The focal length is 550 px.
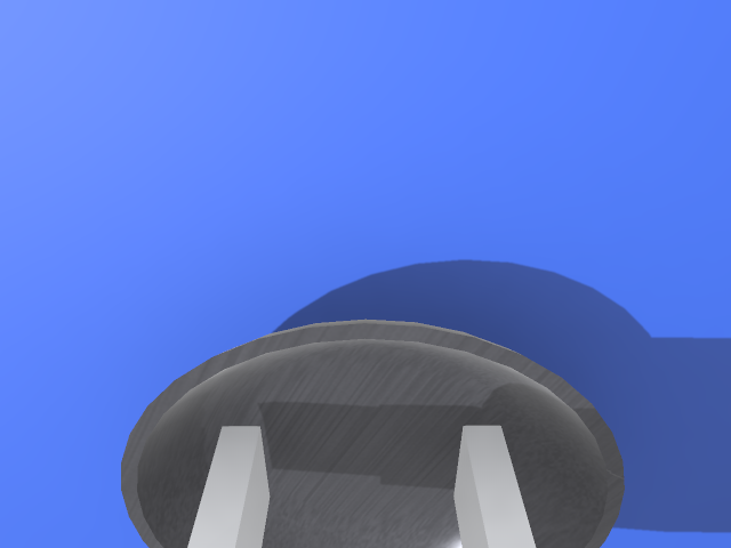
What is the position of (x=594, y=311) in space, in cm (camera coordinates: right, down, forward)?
(4.4, 0.7, 10.6)

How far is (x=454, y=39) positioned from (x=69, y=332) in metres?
0.091

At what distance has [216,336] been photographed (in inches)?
4.35

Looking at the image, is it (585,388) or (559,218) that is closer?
(559,218)

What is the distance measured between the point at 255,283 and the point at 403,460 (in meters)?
0.054

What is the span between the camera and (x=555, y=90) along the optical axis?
83mm

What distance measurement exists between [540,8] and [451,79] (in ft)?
0.050

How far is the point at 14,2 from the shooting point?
0.078 m

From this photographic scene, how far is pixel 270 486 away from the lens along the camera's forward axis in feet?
0.425

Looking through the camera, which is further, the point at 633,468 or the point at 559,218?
the point at 633,468

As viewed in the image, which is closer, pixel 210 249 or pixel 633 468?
pixel 210 249

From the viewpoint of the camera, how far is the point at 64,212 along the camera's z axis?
9.6 centimetres

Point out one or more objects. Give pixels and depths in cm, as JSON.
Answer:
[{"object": "bowl", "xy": [374, 438], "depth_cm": 12.1}]

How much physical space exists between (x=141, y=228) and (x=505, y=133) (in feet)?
0.211

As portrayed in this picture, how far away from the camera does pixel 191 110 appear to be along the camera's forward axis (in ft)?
0.281

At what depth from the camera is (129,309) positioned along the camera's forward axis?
10.7cm

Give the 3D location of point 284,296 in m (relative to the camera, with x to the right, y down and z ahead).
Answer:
(-0.015, 0.004, 0.105)

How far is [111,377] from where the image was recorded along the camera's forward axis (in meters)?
0.117
